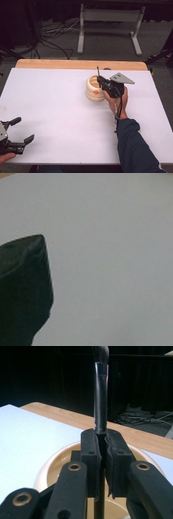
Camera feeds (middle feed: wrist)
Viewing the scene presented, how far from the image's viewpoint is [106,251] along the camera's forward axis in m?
0.278

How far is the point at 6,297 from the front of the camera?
0.080 meters

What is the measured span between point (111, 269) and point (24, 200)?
184 millimetres

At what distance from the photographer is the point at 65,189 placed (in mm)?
404

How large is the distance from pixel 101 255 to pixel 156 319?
9.1 cm

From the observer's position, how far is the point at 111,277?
0.809 feet

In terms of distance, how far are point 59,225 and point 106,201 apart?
2.48 inches

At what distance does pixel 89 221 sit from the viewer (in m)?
0.325

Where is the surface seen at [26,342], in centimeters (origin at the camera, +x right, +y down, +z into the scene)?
(-1.5, 2.2, 8.7)

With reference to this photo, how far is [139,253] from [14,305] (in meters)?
0.193

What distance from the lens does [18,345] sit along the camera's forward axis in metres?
0.085

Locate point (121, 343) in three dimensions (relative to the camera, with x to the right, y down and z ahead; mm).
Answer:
(22, 53, 193)

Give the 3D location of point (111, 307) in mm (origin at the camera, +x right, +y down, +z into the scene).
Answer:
(18, 34, 220)

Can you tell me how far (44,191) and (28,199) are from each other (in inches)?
0.85

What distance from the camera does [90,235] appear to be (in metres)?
0.303

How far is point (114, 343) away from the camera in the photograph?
0.636 ft

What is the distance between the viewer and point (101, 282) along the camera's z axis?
0.803ft

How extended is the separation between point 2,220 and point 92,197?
0.100 meters
